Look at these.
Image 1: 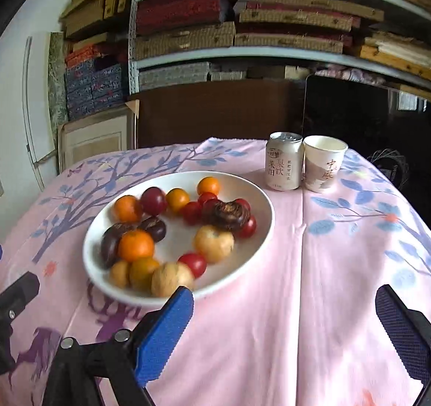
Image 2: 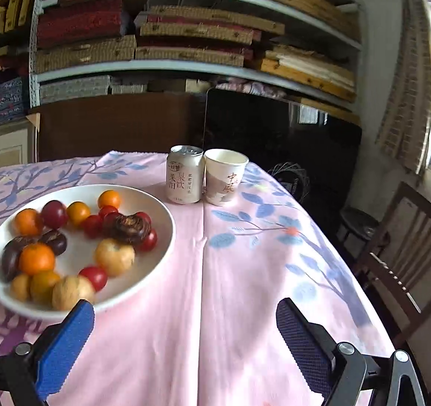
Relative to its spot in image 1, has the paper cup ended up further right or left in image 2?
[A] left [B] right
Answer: A
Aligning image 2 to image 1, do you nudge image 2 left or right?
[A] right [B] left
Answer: A
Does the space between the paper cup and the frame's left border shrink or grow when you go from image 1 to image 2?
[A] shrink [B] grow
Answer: A
